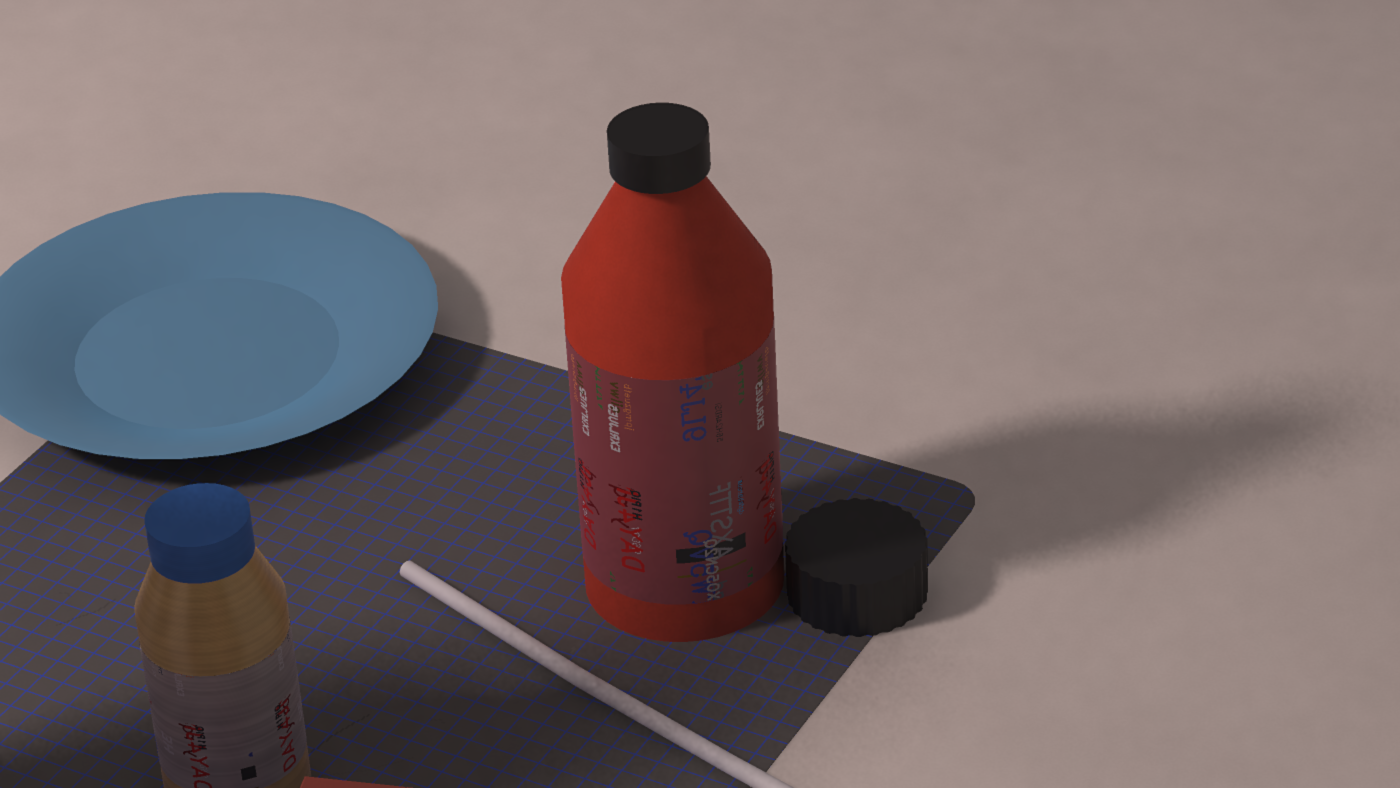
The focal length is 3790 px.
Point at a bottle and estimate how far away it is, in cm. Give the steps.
Position in the image: (673, 392)
Endpoints: (569, 379), (775, 364)
Apparent size = √((775 - 569)² + (379 - 364)²) = 207 px
True size ≈ 6.2 cm
Distance = focal length × true size / apparent size = 3790 × 6.2 / 207 = 113.5 cm
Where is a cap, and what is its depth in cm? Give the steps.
Position in the image: (856, 567)
Endpoints: (786, 567), (927, 567)
Apparent size = 927 - 786 = 141 px
True size ≈ 4.4 cm
Distance = focal length × true size / apparent size = 3790 × 4.4 / 141 = 118.3 cm
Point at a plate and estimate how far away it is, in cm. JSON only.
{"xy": [208, 324], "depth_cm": 133.0}
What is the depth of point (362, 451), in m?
1.271
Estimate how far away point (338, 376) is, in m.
1.294
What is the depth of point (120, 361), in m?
1.314
